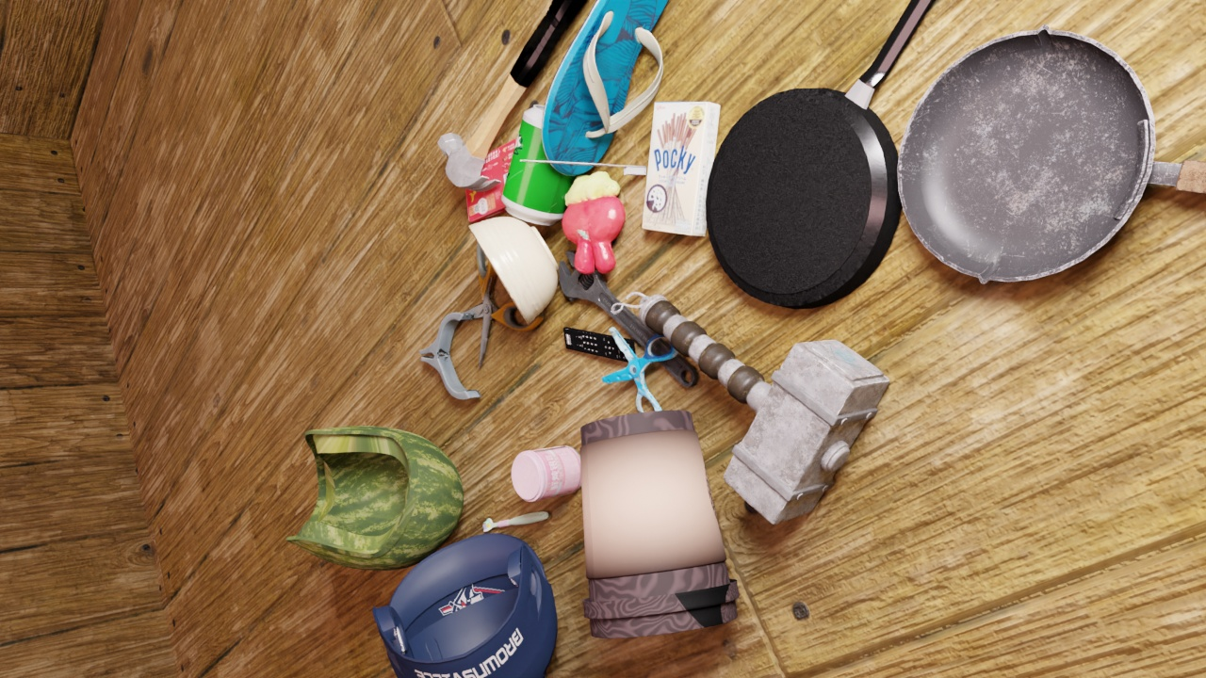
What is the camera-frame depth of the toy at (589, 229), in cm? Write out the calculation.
Opposite edges: (593, 172), (593, 273)
True span parallel to the image plane ~ 12.7 cm
Apparent span = 273 - 172 = 101 px
Focal length ~ 860 px
Depth = focal length * true span / apparent span = 860 * 12.7 / 101 = 108.1 cm
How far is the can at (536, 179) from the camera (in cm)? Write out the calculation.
Opposite edges: (544, 105), (514, 217)
True span parallel to the image plane ~ 15.1 cm
Apparent span = sqrt((544 - 514)**2 + (217 - 105)**2) = 116 px
Depth = focal length * true span / apparent span = 860 * 15.1 / 116 = 111.9 cm
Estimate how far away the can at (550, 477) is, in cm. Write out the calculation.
Opposite edges: (511, 473), (580, 473)
True span parallel to the image plane ~ 9.3 cm
Apparent span = 580 - 511 = 69 px
Depth = focal length * true span / apparent span = 860 * 9.3 / 69 = 115.9 cm
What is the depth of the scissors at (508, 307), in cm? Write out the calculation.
Opposite edges: (478, 243), (478, 365)
True span parallel to the image plane ~ 18.1 cm
Apparent span = 365 - 243 = 122 px
Depth = focal length * true span / apparent span = 860 * 18.1 / 122 = 127.6 cm
